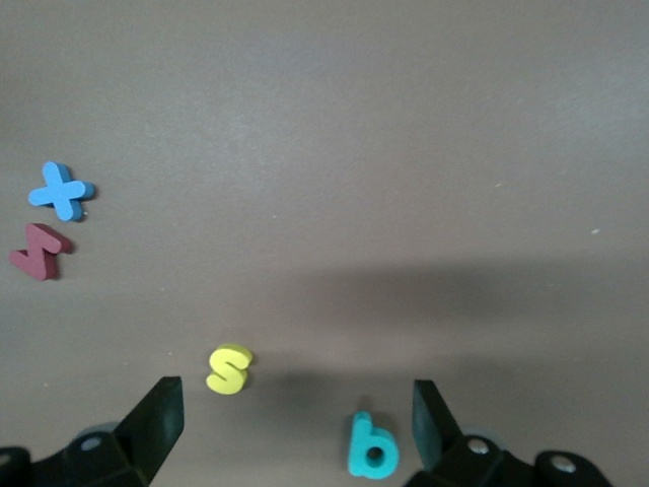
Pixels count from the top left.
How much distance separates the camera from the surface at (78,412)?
About 21.6 centimetres from the camera.

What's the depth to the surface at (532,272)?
19.8 centimetres, roughly.

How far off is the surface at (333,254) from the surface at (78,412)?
My estimate is 16.8 centimetres.

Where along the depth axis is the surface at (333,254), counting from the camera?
It's roughly 20.2 centimetres from the lens.

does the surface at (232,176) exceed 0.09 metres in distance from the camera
yep

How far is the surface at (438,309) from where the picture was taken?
About 20.2 centimetres from the camera.

